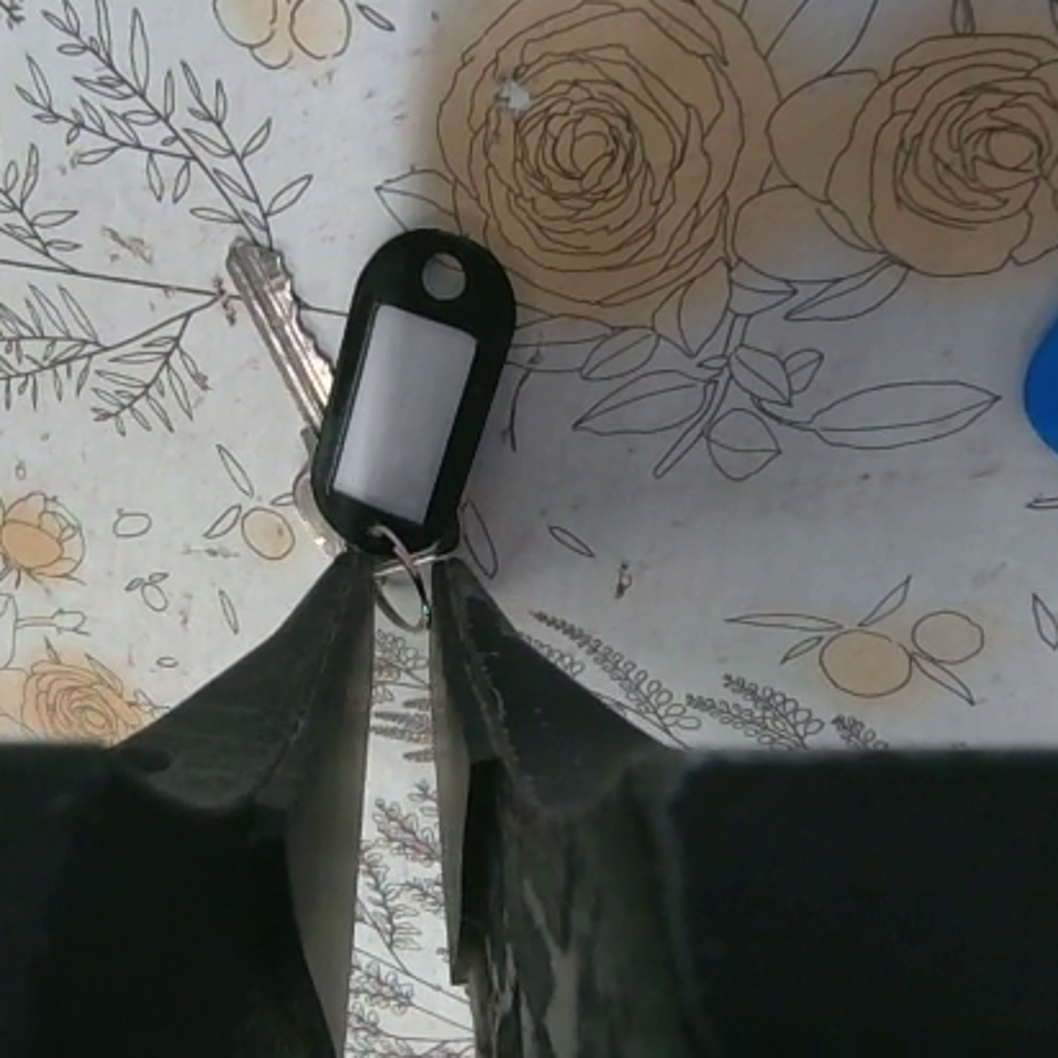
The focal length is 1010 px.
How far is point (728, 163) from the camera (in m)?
0.12
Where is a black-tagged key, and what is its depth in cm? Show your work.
Position in the image: (432, 306)
Endpoints: (374, 550), (452, 236)
Apparent span = √((452 − 374)² + (550 − 236)²) = 324 px
Physical span ≈ 4.6 cm
Distance = focal length × physical span ÷ apparent span = 1010 × 4.6 ÷ 324 = 14.3 cm
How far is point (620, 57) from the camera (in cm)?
11.5
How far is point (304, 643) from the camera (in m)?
0.10
